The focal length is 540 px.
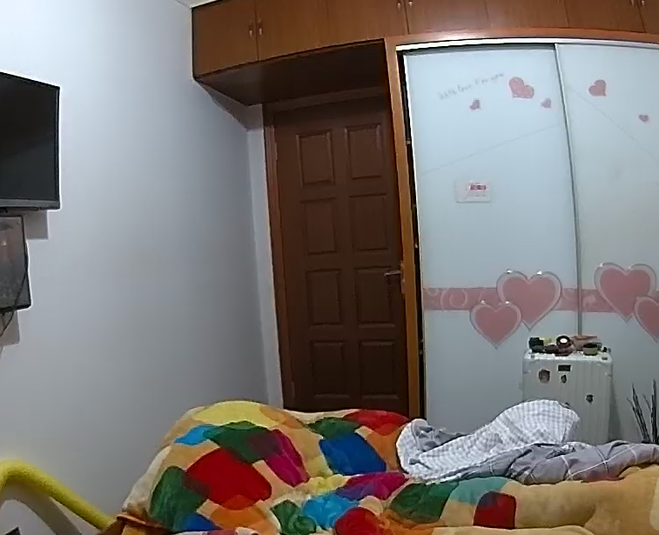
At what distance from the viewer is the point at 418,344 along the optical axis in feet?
7.877

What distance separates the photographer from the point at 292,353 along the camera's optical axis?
129.18 inches

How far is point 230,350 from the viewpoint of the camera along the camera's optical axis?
9.515ft

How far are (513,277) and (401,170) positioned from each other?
26.80 inches

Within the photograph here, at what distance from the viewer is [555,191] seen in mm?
2226

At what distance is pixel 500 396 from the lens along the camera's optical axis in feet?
7.503

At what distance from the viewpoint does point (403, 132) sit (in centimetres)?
241.2

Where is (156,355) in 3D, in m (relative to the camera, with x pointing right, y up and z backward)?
(-0.755, -0.363, -2.243)

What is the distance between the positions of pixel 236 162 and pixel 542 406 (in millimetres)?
2413

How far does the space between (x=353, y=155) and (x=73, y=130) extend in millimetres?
1707

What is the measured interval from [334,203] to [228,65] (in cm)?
102.6

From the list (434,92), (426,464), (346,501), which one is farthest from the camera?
(434,92)

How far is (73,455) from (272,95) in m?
2.333

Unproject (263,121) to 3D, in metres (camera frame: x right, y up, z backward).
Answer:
(-0.407, 0.943, -3.333)

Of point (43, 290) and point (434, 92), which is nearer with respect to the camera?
point (43, 290)

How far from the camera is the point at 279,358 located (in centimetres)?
331.5

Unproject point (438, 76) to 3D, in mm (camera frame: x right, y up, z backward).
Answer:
(499, 919, -2393)

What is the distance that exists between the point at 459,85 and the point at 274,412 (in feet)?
5.763

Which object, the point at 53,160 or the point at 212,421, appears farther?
the point at 53,160

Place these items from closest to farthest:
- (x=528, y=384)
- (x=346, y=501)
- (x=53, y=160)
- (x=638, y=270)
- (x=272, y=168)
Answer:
1. (x=346, y=501)
2. (x=53, y=160)
3. (x=528, y=384)
4. (x=638, y=270)
5. (x=272, y=168)

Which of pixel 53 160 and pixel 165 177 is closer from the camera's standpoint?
pixel 53 160

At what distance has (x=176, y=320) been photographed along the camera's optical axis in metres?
2.425

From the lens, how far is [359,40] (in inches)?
96.60
